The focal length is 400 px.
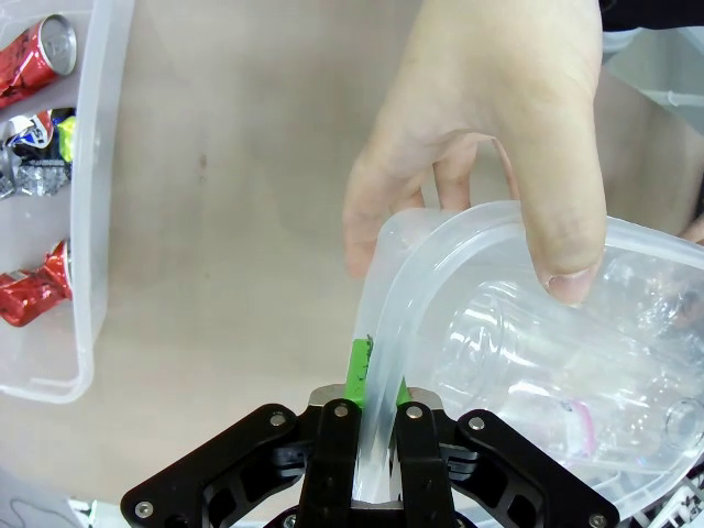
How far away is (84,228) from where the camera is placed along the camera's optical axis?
20.3 centimetres

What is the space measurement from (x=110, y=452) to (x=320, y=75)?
17.39 inches

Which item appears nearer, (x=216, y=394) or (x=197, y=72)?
(x=197, y=72)

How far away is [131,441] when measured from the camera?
1.178 ft

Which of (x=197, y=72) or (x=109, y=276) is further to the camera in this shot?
(x=109, y=276)

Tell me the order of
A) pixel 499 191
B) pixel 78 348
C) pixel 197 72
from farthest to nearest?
pixel 499 191, pixel 197 72, pixel 78 348

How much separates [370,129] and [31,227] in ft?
1.010

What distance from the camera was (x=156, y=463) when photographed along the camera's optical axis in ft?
1.229

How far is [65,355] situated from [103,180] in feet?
0.596

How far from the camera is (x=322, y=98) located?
28.7cm

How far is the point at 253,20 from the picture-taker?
0.837ft

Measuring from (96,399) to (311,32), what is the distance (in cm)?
39.7

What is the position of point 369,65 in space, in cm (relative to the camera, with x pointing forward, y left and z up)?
(28.3, -1.3, 15.9)

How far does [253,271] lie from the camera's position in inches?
12.72

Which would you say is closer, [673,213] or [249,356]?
[249,356]

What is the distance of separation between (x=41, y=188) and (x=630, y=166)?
1.870 feet

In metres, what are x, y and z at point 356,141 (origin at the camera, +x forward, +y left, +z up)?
(0.303, -0.004, 0.101)

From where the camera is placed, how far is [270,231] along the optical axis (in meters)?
0.315

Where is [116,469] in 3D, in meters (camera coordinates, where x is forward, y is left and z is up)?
(0.369, 0.277, -0.234)

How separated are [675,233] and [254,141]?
0.525m

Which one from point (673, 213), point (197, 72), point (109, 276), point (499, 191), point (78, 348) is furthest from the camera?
point (673, 213)

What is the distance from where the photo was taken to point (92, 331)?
22.3 centimetres

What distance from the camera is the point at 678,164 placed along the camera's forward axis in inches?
14.64
